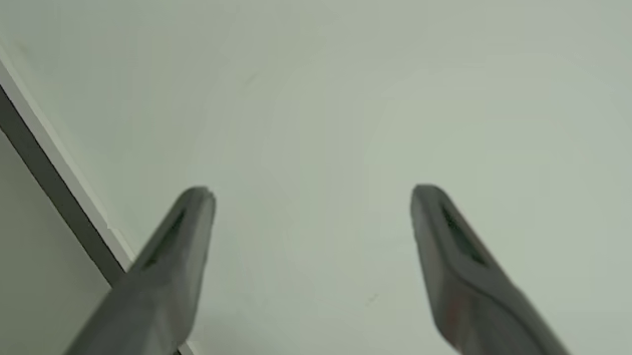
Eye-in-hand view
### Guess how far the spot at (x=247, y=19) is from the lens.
around 59.9 centimeters

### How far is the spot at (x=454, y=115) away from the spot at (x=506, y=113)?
around 6.8 centimeters

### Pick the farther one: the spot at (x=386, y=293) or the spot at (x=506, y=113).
the spot at (x=386, y=293)

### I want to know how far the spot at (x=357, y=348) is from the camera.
around 88.2 centimeters

